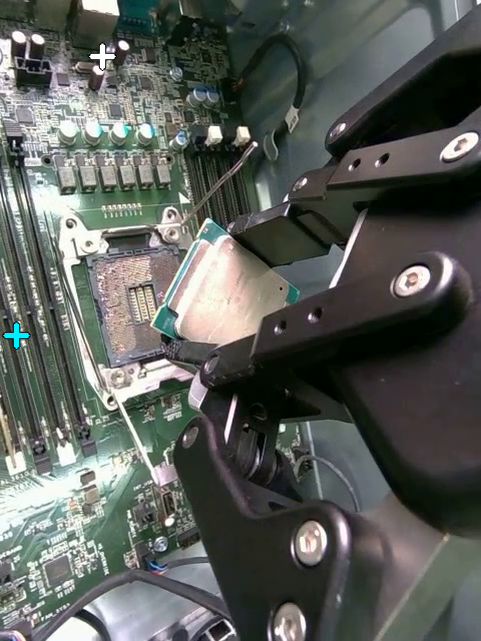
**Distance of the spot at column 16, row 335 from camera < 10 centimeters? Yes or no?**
No

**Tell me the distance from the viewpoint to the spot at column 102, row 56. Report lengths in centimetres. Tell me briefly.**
The depth is 21.0 centimeters.

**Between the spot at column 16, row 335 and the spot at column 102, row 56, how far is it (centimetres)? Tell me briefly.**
My estimate is 15.4 centimeters.

